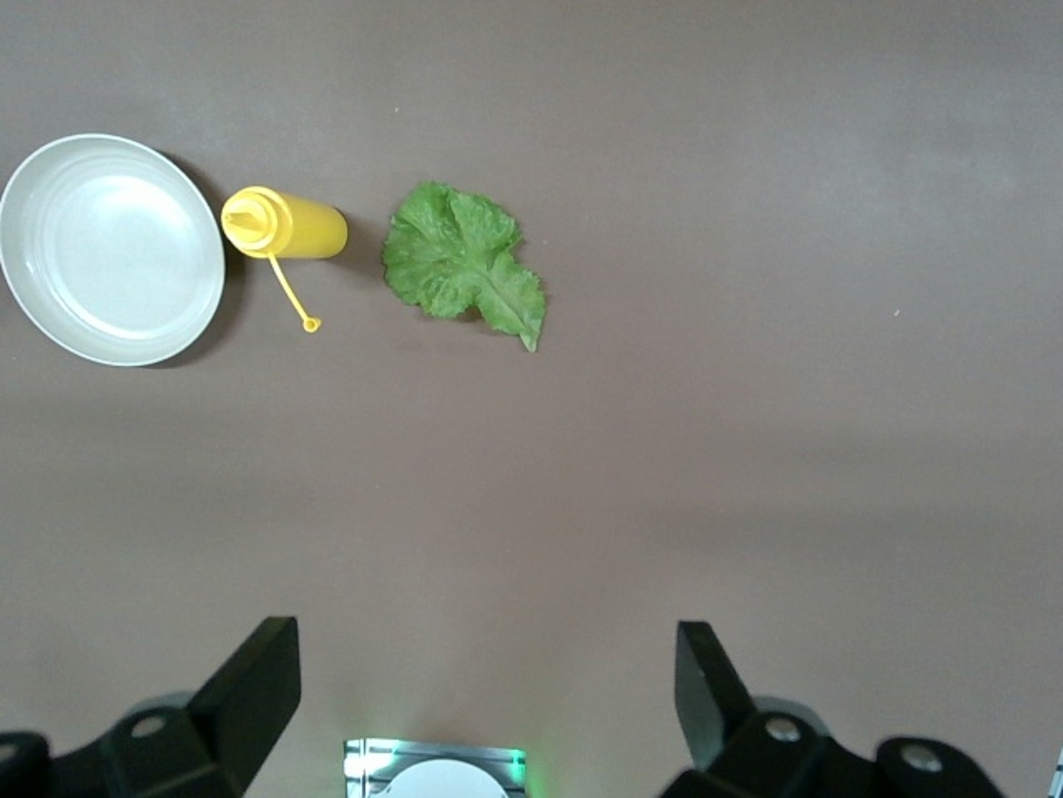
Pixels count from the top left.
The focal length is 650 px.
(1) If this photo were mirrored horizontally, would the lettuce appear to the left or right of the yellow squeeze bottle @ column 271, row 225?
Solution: left
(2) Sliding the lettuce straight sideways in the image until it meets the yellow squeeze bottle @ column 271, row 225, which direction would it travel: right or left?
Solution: left
